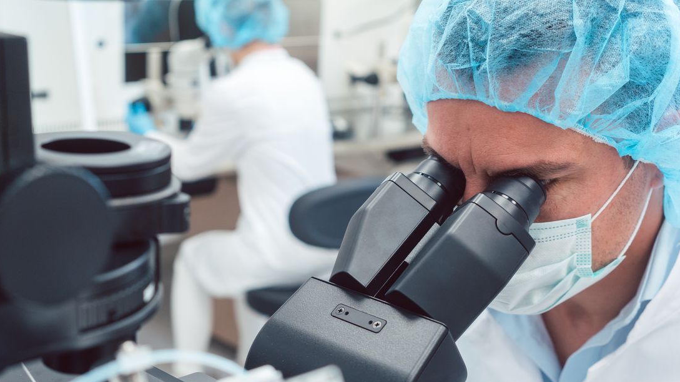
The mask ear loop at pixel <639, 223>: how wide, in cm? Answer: 0.5 cm
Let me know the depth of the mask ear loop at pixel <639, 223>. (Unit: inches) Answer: 36.0 in
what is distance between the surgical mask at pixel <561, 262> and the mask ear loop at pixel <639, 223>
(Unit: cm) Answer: 7.3 cm
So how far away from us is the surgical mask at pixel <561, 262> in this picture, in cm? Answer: 89.1 cm
